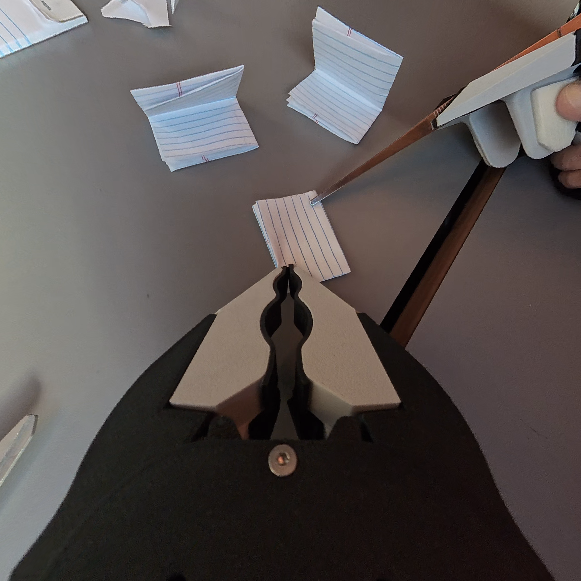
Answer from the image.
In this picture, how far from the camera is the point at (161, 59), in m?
I'd estimate 0.185 m.
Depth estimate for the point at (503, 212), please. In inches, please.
7.4 in.
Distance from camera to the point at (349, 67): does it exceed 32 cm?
no
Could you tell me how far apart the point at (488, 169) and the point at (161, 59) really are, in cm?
Approximately 27.3 cm.
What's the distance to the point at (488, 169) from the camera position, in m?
0.201 m.
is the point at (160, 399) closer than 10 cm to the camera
yes
